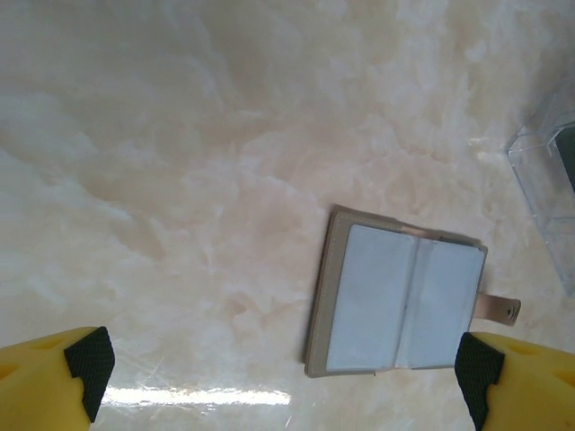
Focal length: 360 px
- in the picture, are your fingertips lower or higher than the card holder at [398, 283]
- In the picture, the fingertips appear lower than the card holder at [398, 283].
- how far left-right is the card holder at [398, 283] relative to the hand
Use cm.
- 7.9 cm to the right to line up with the card holder at [398, 283].
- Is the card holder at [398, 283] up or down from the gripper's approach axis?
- In the end effector's frame, pointing straight at the card holder at [398, 283] requires the gripper to move down.
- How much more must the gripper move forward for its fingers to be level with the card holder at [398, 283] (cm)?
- About 13.0 cm.
